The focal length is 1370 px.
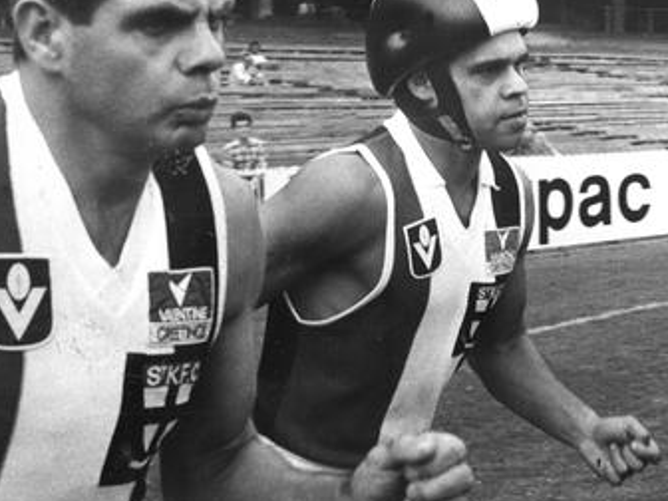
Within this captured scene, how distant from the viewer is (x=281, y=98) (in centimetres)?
2467

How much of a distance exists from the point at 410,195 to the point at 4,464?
4.92 ft

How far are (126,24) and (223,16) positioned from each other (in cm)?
17

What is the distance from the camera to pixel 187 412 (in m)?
2.37

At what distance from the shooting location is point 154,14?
83.7 inches

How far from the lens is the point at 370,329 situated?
3.36m

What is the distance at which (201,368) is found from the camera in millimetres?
2380

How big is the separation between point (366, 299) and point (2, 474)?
1.36 metres

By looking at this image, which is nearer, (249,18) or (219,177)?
(219,177)

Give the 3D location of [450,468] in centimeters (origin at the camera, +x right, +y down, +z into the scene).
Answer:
(17, 32, 201)

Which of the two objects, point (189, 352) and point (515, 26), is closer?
point (189, 352)

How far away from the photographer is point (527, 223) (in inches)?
145

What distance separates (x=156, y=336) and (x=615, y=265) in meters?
12.4

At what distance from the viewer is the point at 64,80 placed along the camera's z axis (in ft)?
7.12

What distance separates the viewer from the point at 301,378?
3.40 m

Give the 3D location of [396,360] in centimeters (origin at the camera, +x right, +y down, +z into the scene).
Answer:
(15, 27, 339)

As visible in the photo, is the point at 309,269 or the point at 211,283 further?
the point at 309,269

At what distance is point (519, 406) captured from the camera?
12.3 feet

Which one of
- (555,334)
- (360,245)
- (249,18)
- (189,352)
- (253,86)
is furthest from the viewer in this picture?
(249,18)

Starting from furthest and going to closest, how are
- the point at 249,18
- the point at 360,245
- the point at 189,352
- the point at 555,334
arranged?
the point at 249,18 → the point at 555,334 → the point at 360,245 → the point at 189,352

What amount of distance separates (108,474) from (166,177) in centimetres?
49

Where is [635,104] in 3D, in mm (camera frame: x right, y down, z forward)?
(6498, -3153, 29247)

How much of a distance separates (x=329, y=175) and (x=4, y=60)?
20.5 m
